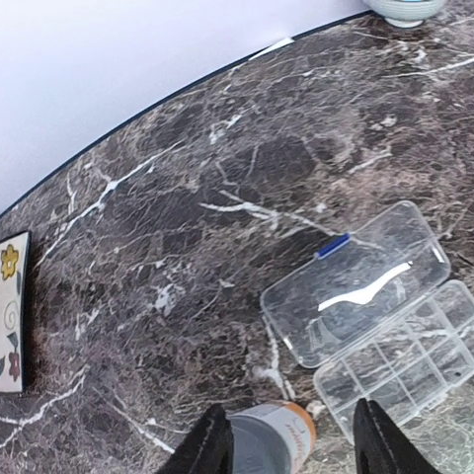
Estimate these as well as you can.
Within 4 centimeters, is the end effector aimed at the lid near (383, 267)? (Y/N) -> N
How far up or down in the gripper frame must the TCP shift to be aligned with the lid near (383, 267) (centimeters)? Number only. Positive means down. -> 3.6
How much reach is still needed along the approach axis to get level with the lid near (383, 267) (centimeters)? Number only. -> 16.0
